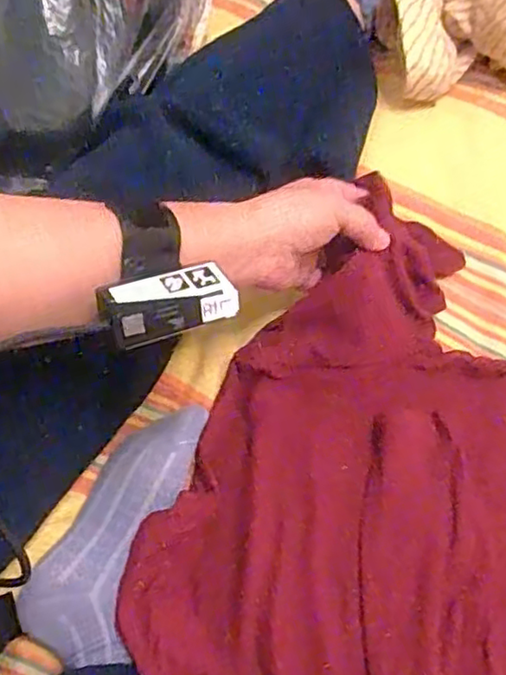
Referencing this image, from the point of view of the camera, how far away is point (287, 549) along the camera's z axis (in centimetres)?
46.6

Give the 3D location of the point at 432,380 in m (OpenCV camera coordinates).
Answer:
(0.136, 0.033, 0.490)

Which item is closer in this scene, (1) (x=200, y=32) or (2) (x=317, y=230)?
(2) (x=317, y=230)

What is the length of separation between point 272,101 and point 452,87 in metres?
0.174

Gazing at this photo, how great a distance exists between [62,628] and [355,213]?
0.353m

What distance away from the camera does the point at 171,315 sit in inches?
13.01

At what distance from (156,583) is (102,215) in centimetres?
26.7

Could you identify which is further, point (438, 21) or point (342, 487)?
point (438, 21)

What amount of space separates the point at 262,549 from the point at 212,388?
131 mm

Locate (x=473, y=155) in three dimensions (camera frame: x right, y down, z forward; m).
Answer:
(0.191, -0.157, 0.570)

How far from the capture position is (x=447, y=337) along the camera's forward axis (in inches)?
19.63

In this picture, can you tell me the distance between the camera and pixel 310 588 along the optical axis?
18.06 inches

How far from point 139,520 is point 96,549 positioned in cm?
3.9

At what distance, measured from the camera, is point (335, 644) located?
1.454ft

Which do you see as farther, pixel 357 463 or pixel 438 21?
pixel 438 21

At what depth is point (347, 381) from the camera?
18.98 inches

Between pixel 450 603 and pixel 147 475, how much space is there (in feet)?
0.758

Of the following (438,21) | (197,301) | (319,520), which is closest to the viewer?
(197,301)

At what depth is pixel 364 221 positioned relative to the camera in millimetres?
429

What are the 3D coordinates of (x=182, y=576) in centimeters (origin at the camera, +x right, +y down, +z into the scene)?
(-5.2, 17.4, 45.9)

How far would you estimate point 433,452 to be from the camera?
0.480 meters

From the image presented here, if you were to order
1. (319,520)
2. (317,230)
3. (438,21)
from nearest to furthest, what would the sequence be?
(317,230) → (319,520) → (438,21)

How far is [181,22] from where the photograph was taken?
0.552 m
